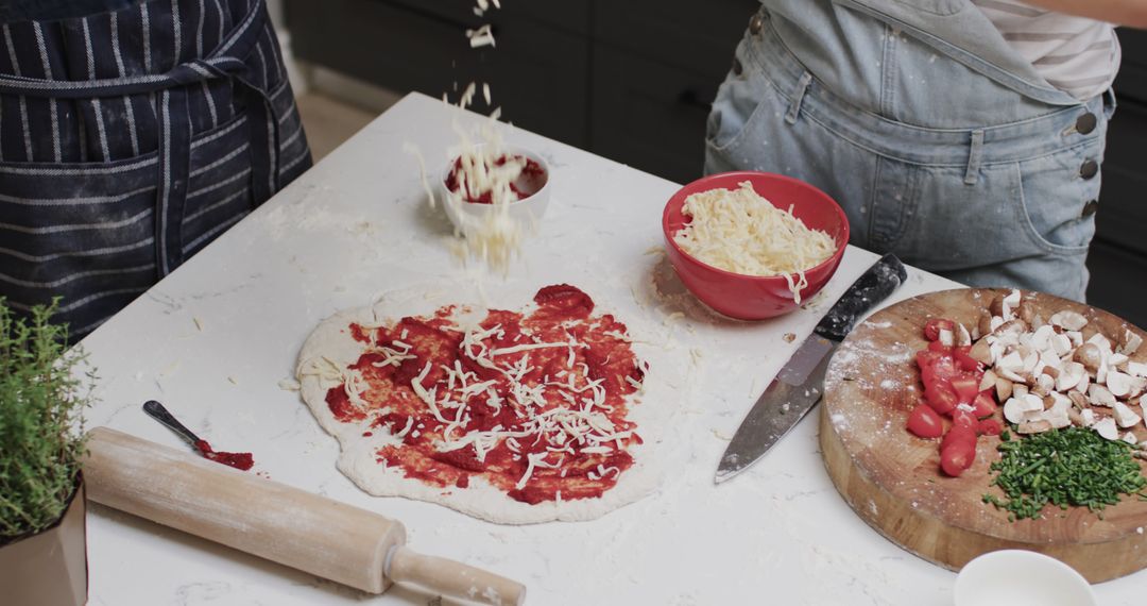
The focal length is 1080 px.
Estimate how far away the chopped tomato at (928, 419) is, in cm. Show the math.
Edges: (910, 411), (941, 436)
True size ≈ 4.1 cm
Size in the image = √((941 − 910)² + (436 − 411)²) = 40 px
Depth = focal length × true size / size in the image = 1080 × 4.1 / 40 = 110.7 cm
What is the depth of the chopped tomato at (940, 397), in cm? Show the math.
Edges: (923, 396), (957, 397)
True size ≈ 3.6 cm
Size in the image = √((957 − 923)² + (397 − 396)²) = 34 px
Depth = focal length × true size / size in the image = 1080 × 3.6 / 34 = 114.4 cm
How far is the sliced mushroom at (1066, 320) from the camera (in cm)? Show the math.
Edges: (1052, 315), (1085, 326)
True size ≈ 4.1 cm
Size in the image = √((1085 − 1052)² + (326 − 315)²) = 35 px
Depth = focal length × true size / size in the image = 1080 × 4.1 / 35 = 126.5 cm
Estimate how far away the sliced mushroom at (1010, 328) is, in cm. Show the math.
Edges: (994, 330), (1026, 326)
True size ≈ 3.8 cm
Size in the image = √((1026 − 994)² + (330 − 326)²) = 32 px
Depth = focal length × true size / size in the image = 1080 × 3.8 / 32 = 128.2 cm
